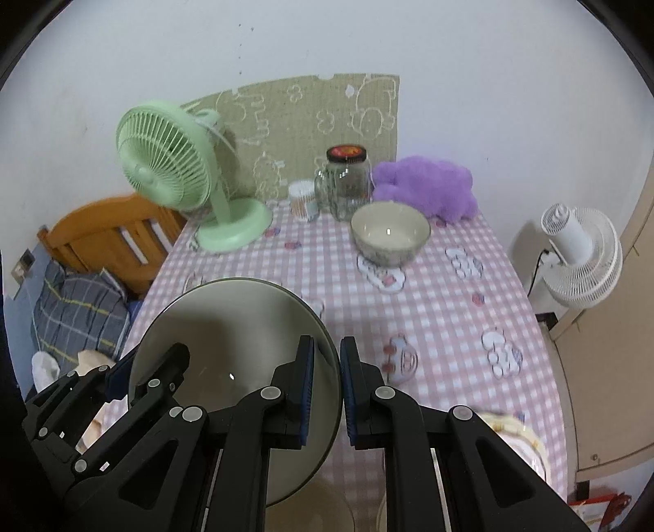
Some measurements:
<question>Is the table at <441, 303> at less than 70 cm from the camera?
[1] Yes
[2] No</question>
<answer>1</answer>
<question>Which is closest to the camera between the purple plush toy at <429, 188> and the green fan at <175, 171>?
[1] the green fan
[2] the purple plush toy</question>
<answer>1</answer>
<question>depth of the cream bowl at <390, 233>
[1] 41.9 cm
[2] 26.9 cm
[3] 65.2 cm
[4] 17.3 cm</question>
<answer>1</answer>
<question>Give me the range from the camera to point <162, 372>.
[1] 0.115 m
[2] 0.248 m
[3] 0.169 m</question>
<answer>1</answer>
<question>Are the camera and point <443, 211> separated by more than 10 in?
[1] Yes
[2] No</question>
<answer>1</answer>
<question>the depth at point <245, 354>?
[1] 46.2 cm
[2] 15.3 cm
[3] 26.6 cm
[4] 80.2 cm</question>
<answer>2</answer>
